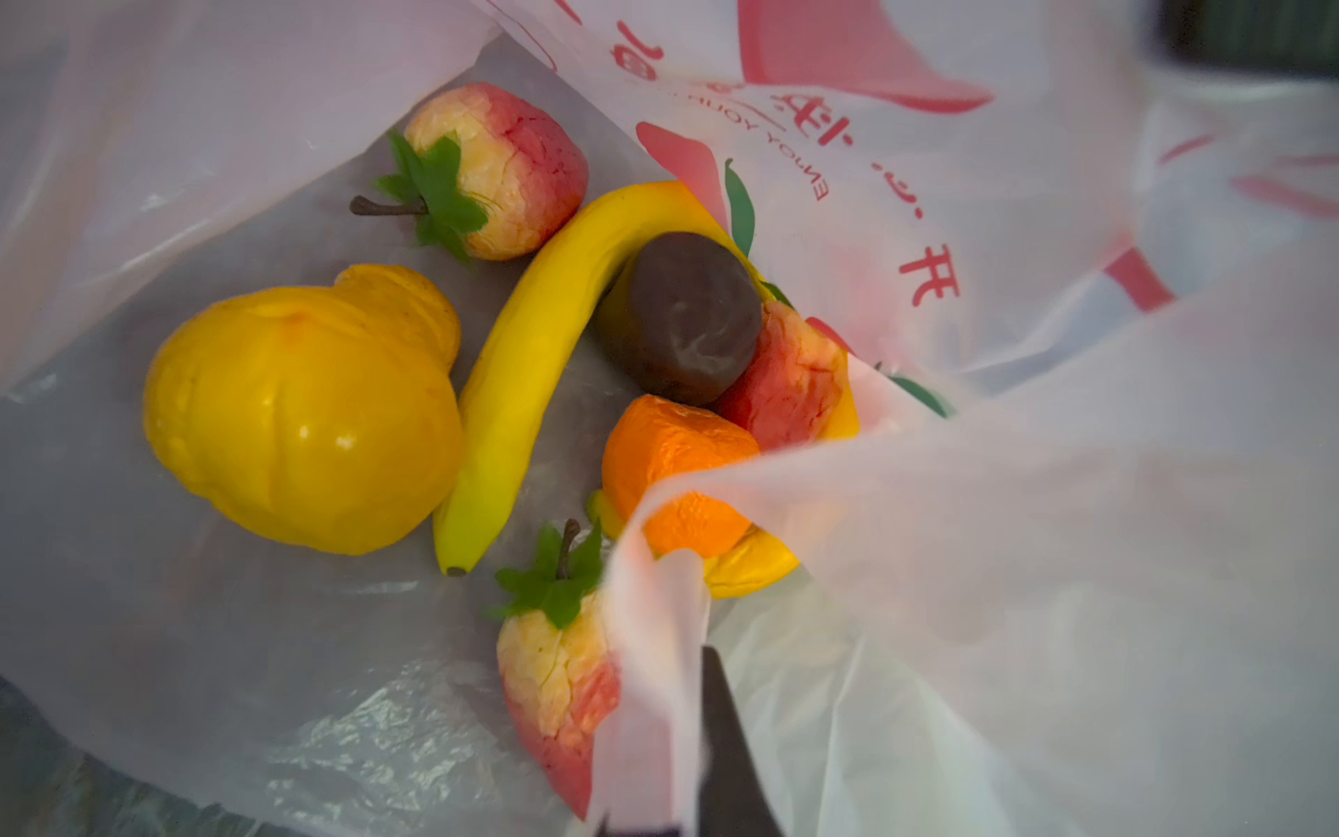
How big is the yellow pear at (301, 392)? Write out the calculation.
Physical span ≈ 5.3 cm
Edge pixels: (300, 286), (304, 546)
Span in pixels = √((304 - 300)² + (546 - 286)²) = 260 px
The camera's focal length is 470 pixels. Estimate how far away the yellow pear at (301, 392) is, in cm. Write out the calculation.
Depth = focal length × physical span / span in pixels = 470 × 5.3 / 260 = 9.6 cm
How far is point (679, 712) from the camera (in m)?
0.075
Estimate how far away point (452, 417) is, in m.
0.122
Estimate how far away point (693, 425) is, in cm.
15.4
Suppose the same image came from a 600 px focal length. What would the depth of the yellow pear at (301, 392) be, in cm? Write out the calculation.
Depth = focal length × physical span / span in pixels = 600 × 5.3 / 260 = 12.2 cm
